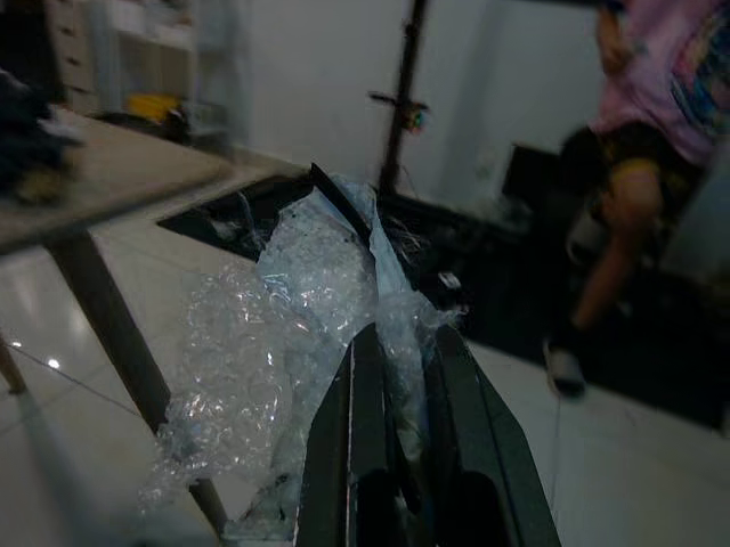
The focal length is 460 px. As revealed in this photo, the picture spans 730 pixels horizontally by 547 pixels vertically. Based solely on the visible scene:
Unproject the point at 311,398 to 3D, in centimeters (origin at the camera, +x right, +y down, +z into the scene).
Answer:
(-1.4, 3.2, 11.4)

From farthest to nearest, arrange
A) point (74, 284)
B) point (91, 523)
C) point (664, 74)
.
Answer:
point (664, 74)
point (91, 523)
point (74, 284)

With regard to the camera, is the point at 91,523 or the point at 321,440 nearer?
the point at 321,440

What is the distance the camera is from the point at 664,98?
110.9 cm

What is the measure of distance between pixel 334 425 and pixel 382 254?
51mm

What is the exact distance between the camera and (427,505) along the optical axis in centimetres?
7.7

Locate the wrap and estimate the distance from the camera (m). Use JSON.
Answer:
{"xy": [298, 331], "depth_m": 0.125}

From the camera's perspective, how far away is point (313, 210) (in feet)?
0.473

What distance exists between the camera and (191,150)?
58.9 cm

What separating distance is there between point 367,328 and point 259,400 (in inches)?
1.97

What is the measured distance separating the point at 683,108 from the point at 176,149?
1136 millimetres

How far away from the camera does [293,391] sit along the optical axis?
118 mm

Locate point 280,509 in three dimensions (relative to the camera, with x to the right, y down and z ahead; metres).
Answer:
(-0.020, 0.054, 0.103)

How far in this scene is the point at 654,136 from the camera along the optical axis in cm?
111.2

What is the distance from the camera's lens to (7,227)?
365 millimetres

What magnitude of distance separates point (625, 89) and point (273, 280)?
4.234 ft

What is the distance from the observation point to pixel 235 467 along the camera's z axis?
0.117 metres

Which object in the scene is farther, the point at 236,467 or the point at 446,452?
the point at 236,467
